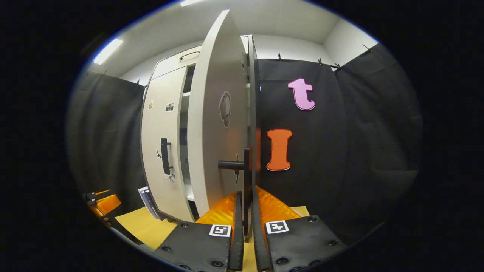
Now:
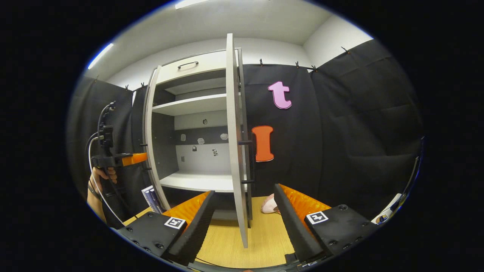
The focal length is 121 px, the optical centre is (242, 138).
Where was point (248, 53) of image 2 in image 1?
[267, 49]
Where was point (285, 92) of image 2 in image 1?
[307, 91]
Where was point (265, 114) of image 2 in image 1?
[283, 115]
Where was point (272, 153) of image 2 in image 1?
[288, 161]
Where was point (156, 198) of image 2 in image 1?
[151, 199]
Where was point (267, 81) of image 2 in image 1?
[286, 78]
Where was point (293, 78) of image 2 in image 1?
[316, 76]
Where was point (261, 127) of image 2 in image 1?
[278, 130]
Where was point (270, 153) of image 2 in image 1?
[286, 161]
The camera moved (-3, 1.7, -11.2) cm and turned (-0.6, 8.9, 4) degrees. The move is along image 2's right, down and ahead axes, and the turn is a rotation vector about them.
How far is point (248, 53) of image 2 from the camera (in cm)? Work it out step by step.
Match in image 1: (267, 49)
Lens distortion: too large to triangulate
Depth ~ 94.3 cm
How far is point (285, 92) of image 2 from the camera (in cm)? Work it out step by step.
Match in image 1: (307, 91)
Lens distortion: too large to triangulate
Depth ~ 74.5 cm
